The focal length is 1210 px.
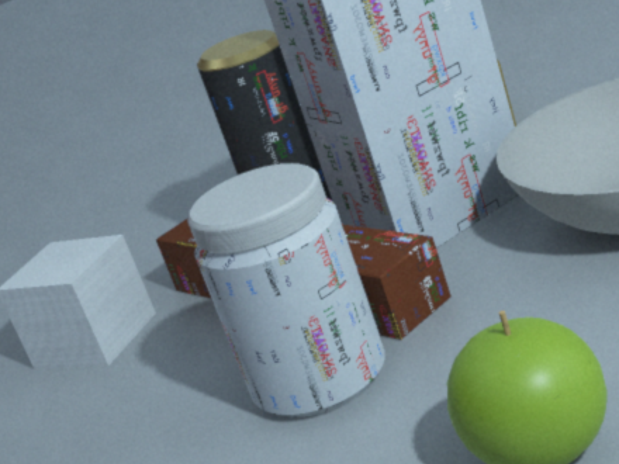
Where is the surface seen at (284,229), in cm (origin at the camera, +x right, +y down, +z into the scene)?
(-1.1, -0.1, 54.1)

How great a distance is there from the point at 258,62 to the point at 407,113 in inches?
3.64

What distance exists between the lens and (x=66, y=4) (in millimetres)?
1803

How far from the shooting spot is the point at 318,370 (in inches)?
22.25

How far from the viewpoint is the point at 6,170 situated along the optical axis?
3.670 ft

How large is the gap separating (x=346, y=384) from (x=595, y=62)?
421mm

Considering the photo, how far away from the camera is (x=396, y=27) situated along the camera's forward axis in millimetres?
655

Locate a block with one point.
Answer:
(78,303)

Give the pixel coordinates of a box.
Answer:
(397, 76)

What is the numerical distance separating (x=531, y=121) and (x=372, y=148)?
10.6 centimetres

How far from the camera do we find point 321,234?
1.806 ft

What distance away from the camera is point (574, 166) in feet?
2.307

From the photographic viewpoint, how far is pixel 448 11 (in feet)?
2.206

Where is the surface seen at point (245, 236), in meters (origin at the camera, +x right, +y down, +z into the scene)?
(-0.028, 0.002, 0.540)

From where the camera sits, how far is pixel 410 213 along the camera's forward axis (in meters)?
0.683

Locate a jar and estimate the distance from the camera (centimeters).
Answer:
(286, 290), 54.8 centimeters
